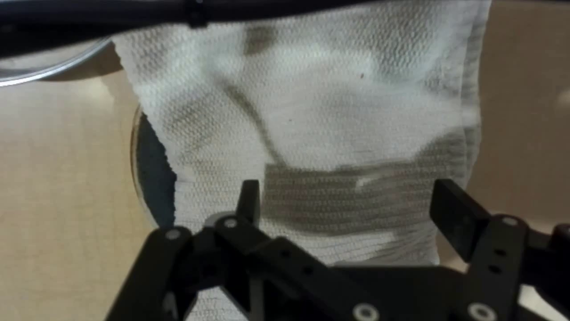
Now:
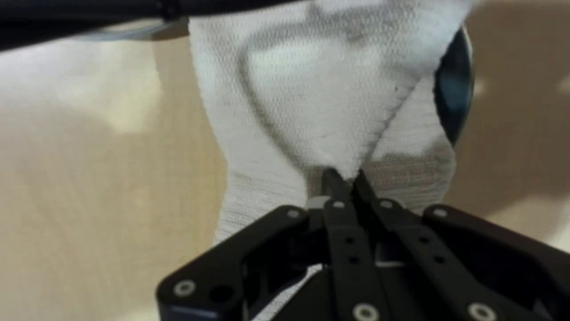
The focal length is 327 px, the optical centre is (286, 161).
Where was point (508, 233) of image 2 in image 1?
on the gripper
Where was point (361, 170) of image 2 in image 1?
moved
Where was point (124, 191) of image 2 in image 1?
[26, 261]
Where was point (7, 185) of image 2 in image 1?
out of view
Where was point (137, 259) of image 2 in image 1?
out of view
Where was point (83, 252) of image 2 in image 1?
out of view
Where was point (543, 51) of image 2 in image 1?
[525, 99]
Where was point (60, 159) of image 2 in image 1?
out of view
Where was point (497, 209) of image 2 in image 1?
hidden
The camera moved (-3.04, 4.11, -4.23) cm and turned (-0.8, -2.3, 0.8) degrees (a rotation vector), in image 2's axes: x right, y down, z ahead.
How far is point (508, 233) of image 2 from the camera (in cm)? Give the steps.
Match in image 1: it moves with the camera, so can't triangulate
Depth by eye ≈ 10.9 cm
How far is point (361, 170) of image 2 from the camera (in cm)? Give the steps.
Match in image 1: it moved, so can't triangulate
Depth by eye ≈ 16.3 cm
